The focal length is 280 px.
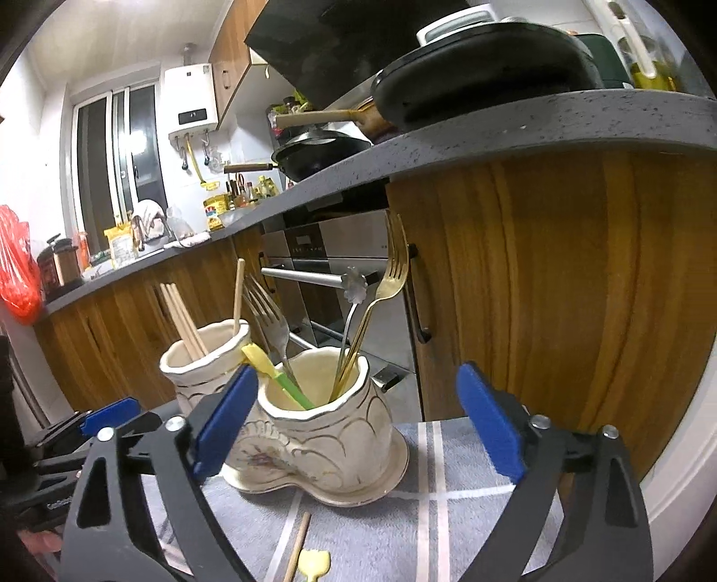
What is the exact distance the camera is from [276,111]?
49.03 inches

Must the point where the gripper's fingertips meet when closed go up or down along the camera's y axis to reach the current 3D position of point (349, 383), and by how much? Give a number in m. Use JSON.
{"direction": "down", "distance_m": 0.029}

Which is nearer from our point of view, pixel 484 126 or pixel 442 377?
pixel 484 126

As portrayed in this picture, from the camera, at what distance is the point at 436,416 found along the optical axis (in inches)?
18.40

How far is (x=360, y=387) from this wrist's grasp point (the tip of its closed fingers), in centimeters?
3.9

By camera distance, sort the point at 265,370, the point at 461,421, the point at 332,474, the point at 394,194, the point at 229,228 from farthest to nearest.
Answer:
the point at 229,228 → the point at 394,194 → the point at 461,421 → the point at 265,370 → the point at 332,474

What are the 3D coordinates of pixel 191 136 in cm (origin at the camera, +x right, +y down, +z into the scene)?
(-109.9, -105.5, 138.7)

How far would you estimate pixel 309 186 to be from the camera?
467 millimetres

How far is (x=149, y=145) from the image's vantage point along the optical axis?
135.5 cm

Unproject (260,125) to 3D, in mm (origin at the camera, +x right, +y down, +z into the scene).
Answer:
(-614, -1093, 1468)

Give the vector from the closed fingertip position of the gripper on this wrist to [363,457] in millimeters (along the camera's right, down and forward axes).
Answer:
(4, 73, 32)

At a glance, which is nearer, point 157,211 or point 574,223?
point 574,223

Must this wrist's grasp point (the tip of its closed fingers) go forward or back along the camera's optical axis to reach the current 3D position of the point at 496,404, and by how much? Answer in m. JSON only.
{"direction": "back", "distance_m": 0.047}

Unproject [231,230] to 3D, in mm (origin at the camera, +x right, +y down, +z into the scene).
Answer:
(-518, -264, 1051)

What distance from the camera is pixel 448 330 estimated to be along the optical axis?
37.6 centimetres

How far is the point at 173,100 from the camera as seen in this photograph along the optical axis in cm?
114.7

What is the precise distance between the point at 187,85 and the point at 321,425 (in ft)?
6.88

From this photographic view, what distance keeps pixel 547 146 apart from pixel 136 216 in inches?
67.74

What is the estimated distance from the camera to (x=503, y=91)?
0.564 feet

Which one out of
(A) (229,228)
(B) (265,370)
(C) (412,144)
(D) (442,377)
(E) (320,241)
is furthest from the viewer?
(A) (229,228)

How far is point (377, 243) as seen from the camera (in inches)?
16.81

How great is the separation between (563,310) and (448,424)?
6.63 inches

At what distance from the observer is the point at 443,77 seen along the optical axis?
188mm

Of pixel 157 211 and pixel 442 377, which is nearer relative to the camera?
pixel 442 377

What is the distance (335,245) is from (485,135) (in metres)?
0.36

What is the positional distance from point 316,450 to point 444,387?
330mm

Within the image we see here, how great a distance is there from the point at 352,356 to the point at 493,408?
0.399ft
